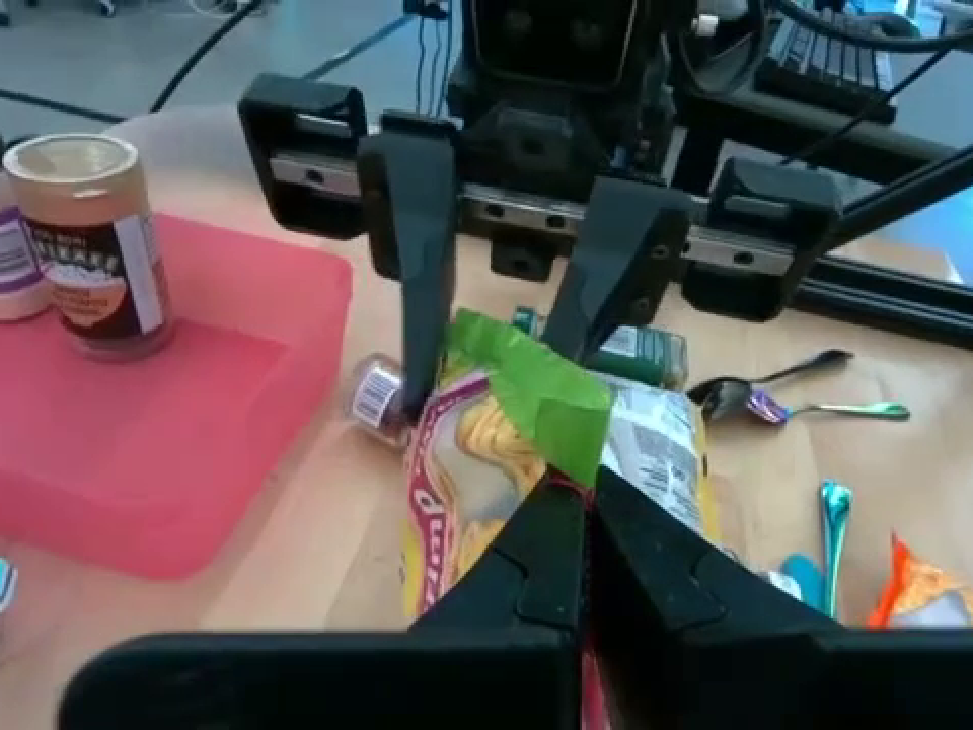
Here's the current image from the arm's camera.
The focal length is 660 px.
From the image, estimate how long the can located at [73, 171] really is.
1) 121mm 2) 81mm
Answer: 1) 121mm
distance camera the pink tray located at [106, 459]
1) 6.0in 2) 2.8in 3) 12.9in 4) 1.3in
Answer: 3) 12.9in
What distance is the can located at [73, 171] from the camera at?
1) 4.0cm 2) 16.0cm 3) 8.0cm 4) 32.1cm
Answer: 4) 32.1cm
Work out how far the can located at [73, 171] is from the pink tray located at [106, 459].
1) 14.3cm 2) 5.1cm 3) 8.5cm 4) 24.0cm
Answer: 1) 14.3cm
